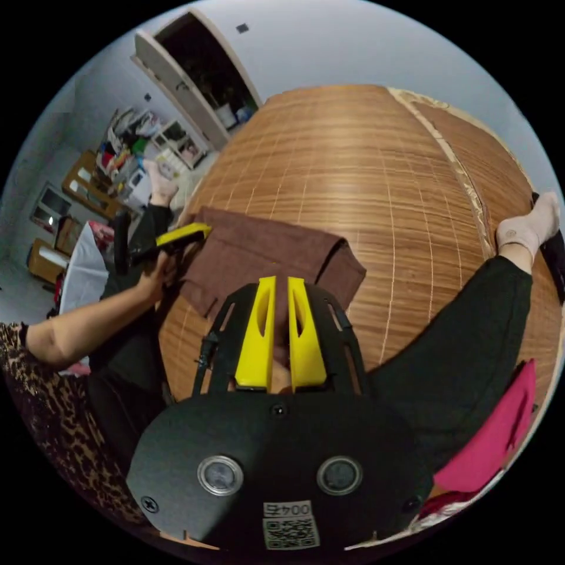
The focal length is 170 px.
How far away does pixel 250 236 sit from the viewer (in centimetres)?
31.6

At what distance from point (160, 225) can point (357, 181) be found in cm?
68.7

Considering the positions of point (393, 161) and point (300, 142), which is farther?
point (300, 142)

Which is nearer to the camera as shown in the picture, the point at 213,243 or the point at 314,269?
the point at 314,269

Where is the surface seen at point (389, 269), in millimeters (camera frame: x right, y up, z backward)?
(173, 22, -234)

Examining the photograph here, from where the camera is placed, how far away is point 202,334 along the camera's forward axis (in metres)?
0.312

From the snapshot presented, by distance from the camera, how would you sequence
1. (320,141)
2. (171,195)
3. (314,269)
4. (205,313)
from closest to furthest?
1. (314,269)
2. (205,313)
3. (320,141)
4. (171,195)

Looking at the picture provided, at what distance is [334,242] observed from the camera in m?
0.249

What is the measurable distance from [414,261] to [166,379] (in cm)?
60.8

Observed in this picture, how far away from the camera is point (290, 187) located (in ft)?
1.160

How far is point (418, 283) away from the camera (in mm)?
211

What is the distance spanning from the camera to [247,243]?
315mm

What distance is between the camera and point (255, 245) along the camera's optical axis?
12.08 inches

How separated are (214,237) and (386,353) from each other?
0.405m

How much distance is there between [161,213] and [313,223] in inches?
25.48

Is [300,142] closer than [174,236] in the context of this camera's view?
No

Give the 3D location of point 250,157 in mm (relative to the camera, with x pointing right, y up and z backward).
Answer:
(-106, 417, -453)

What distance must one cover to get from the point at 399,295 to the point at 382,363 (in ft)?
0.357

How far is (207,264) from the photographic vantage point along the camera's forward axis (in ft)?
1.113

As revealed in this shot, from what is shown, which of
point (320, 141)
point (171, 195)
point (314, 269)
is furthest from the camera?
point (171, 195)

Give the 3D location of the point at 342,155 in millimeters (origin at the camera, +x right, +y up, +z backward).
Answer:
(155, 328, -336)

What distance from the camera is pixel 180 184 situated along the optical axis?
0.658 metres

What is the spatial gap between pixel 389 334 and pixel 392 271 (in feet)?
0.332
